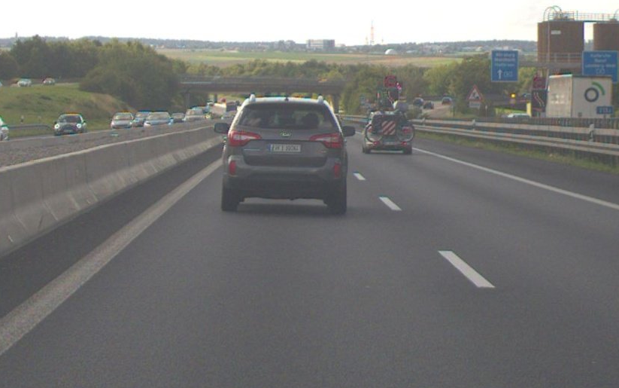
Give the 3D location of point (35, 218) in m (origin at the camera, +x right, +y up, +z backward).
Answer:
(-2.92, -0.26, -27.56)

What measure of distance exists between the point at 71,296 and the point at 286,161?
1573 cm

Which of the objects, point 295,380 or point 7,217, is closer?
point 295,380

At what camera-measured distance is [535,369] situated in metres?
15.3

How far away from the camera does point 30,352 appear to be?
1575cm

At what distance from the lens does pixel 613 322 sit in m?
18.8

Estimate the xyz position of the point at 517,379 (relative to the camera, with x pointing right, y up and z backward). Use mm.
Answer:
(1190, -1052, -14784)

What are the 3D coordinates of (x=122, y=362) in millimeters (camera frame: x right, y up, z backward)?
(-1130, -1010, -15663)

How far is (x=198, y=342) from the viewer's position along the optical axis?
16.8 meters

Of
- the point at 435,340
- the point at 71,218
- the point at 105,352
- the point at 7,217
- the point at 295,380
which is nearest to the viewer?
the point at 295,380

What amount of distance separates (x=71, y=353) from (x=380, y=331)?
9.20 ft

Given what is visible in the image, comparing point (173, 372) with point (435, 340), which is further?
point (435, 340)

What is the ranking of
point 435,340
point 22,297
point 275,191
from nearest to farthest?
point 435,340
point 22,297
point 275,191

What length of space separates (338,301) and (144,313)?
2.00 meters

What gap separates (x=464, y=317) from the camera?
19.1 meters

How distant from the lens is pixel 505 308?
780 inches

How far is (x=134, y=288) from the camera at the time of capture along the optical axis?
21.4 m

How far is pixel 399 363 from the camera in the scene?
51.8ft

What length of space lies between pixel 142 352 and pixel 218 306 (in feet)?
12.0

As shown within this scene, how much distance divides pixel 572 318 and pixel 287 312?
211 centimetres

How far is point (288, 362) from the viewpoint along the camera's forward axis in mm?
15485

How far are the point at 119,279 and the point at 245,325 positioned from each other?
467 centimetres

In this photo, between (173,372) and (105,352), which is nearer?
(173,372)
